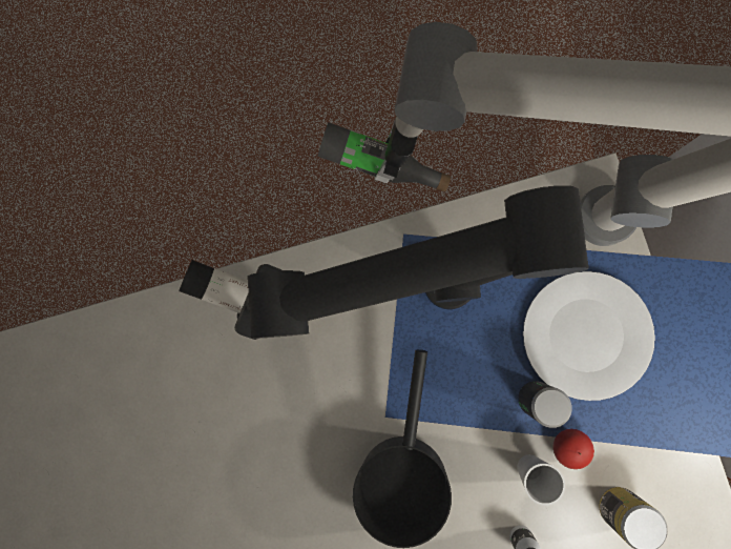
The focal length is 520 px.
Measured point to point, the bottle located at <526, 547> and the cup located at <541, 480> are 0.12 meters apart.
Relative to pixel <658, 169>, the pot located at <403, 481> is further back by 0.22 meters.
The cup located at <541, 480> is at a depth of 0.92 meters.
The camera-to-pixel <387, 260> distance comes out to 0.59 meters.
